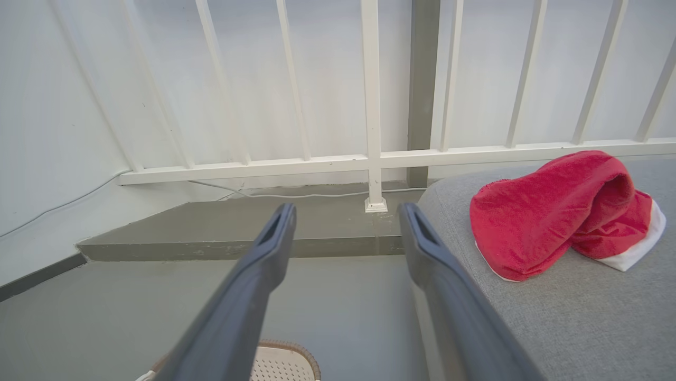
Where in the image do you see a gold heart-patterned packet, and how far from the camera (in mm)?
There isn't a gold heart-patterned packet in this view.

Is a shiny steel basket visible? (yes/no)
no

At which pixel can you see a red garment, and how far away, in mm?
560,211, 240 millimetres

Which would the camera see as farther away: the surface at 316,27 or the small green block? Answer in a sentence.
I'd need a view that shows the small green block, and this one doesn't.

